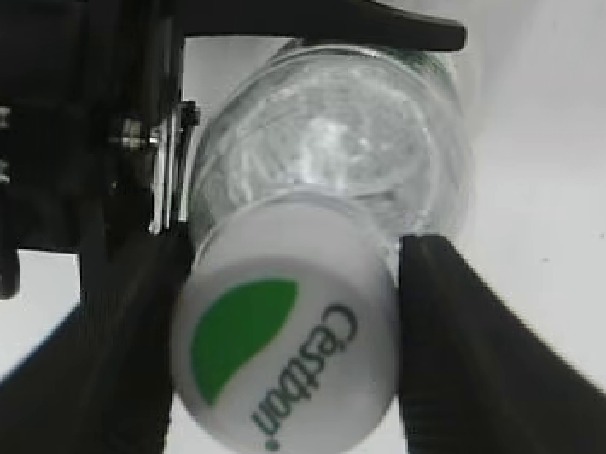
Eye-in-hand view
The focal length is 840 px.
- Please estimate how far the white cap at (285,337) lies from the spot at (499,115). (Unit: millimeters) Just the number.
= 182
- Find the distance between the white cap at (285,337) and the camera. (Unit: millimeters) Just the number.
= 106
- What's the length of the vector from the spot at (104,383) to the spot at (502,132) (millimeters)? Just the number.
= 208
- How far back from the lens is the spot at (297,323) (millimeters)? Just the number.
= 106
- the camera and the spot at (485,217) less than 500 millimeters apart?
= Yep.
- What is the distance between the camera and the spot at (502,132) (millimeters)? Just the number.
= 270
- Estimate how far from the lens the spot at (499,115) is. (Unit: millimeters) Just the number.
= 268
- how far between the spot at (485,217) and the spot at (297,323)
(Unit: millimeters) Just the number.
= 187
